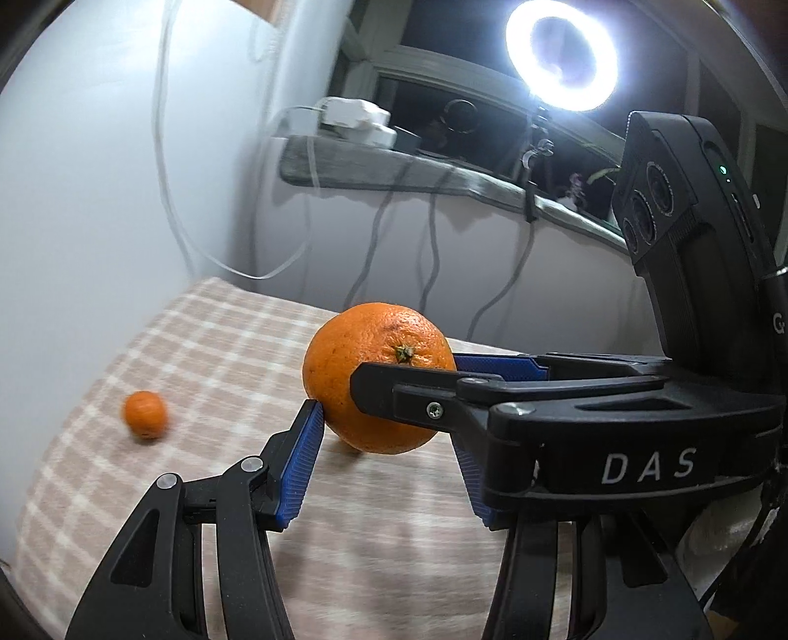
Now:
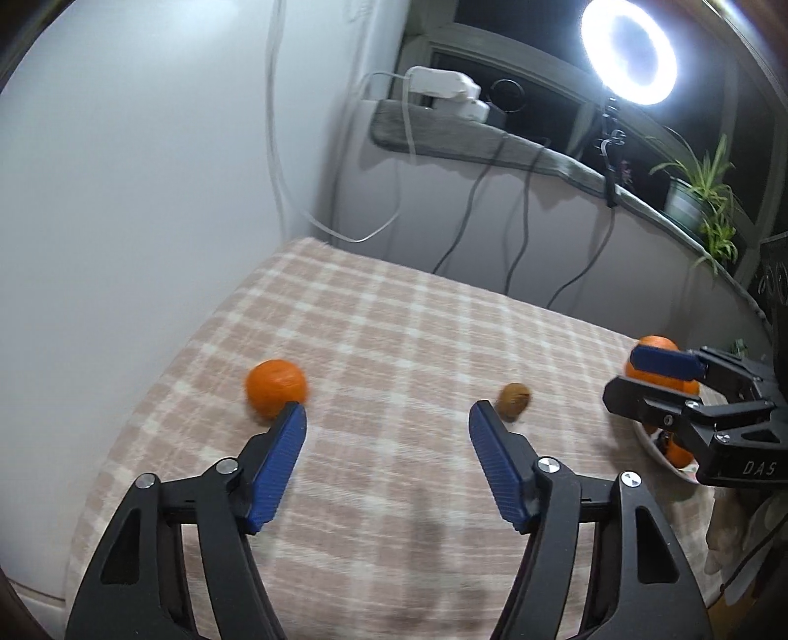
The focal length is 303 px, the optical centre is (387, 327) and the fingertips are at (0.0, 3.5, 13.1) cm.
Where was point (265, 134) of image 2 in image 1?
[158, 191]
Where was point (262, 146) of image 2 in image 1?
[157, 203]
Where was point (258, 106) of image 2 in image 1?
[148, 163]
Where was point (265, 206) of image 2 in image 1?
[166, 254]
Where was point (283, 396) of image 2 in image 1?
[144, 419]
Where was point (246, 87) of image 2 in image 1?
[134, 148]
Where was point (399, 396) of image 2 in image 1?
[244, 427]
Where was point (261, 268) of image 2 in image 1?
[166, 309]
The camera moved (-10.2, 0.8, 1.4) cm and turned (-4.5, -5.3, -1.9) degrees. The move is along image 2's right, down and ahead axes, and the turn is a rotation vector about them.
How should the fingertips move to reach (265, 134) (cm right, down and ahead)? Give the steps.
In image 1: (158, 191)
Lens distortion: too large to triangulate
Depth ≈ 22.3 cm
Right of the camera ≈ -11.4 cm
Down from the camera ≈ -17.9 cm
From the fingertips = (right, down, depth) - fingertips = (-11.4, -17.9, 22.3) - (0.0, 3.5, 13.1) = (-11.4, -21.4, 9.2) cm
Between the fingers? no
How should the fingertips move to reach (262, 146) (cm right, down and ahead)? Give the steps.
In image 1: (157, 203)
Lens distortion: too large to triangulate
Depth ≈ 22.8 cm
Right of the camera ≈ -11.7 cm
Down from the camera ≈ -16.8 cm
From the fingertips = (right, down, depth) - fingertips = (-11.7, -16.8, 22.8) - (0.0, 3.5, 13.1) = (-11.7, -20.3, 9.7) cm
Between the fingers? no
